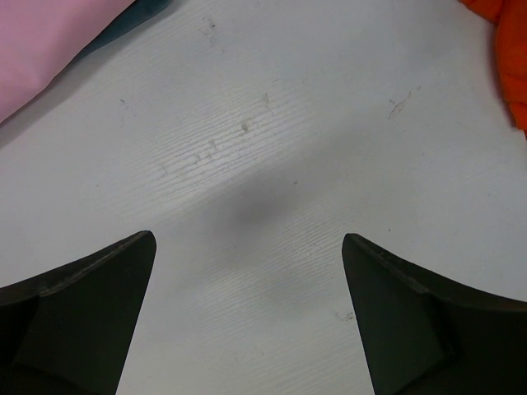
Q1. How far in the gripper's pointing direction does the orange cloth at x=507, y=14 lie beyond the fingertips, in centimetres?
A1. 19.0

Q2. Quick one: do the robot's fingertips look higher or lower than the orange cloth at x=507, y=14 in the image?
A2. lower

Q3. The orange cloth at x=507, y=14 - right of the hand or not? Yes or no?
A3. yes

